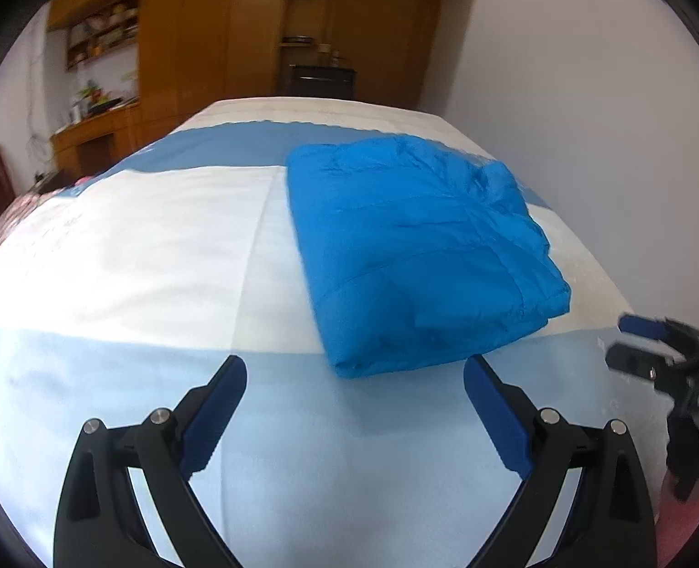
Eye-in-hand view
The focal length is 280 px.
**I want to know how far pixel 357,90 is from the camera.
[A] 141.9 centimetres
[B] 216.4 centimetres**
B

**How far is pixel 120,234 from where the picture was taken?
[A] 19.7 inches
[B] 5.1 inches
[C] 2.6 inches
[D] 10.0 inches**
D

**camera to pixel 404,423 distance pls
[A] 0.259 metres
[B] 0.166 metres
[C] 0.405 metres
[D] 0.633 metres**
B

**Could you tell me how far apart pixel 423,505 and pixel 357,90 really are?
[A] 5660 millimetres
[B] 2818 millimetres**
B

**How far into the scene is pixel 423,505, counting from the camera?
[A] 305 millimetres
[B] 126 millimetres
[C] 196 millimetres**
B

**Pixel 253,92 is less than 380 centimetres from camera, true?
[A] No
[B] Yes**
B

